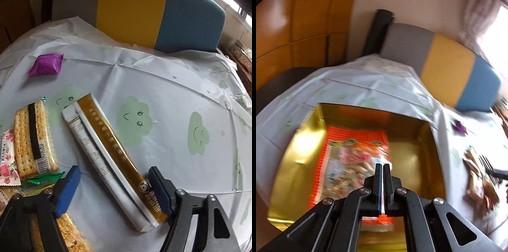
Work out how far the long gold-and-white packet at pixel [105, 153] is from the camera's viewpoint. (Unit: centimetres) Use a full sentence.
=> From the lens, the long gold-and-white packet at pixel [105, 153] is about 11.2 centimeters away.
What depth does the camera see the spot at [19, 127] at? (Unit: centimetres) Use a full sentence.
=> The range from the camera to the spot at [19, 127] is 9.9 centimeters.
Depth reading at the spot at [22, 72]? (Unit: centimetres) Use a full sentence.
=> The scene depth at the spot at [22, 72] is 14.7 centimeters.
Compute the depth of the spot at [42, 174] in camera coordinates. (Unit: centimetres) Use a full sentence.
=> The camera is separated from the spot at [42, 174] by 9.0 centimeters.
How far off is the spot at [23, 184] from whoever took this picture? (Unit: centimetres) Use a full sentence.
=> From the look of it, the spot at [23, 184] is 8.0 centimeters from the camera.
